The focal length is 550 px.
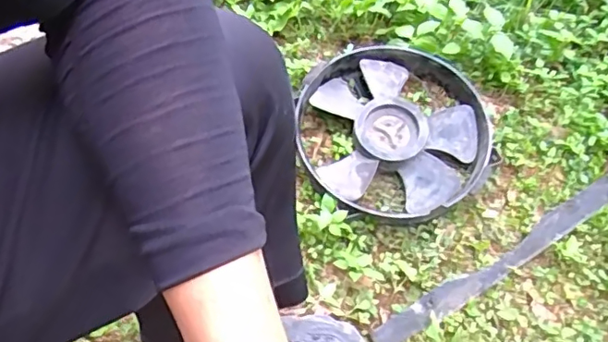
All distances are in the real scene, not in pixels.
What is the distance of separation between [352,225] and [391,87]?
238mm

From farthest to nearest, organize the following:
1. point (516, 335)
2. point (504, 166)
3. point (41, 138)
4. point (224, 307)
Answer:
point (504, 166), point (516, 335), point (41, 138), point (224, 307)

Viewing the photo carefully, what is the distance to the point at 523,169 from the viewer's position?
0.841 meters

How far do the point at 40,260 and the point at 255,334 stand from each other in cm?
16.1

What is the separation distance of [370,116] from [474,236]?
9.28 inches

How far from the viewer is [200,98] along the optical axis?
26.4 cm

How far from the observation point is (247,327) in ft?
0.866

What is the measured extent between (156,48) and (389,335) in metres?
0.590

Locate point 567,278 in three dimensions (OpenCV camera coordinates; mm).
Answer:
(372, 152, 777)

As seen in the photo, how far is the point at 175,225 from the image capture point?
25.8 cm

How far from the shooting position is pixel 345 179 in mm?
810

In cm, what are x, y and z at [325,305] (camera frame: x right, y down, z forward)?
(3.0, 18.7, 76.8)

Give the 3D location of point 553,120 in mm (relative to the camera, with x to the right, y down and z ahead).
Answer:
(392, -79, 863)

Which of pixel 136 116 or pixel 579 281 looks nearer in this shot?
pixel 136 116

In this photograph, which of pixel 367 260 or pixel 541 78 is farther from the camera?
pixel 541 78

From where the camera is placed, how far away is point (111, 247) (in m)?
0.364

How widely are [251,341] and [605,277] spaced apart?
682 mm

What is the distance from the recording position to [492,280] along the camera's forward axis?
0.781 m

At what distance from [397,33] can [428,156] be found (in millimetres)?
221

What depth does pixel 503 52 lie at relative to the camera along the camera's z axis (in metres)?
0.888

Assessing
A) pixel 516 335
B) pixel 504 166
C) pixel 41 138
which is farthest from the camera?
pixel 504 166

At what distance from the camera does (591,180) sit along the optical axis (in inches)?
32.33

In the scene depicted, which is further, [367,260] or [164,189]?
[367,260]
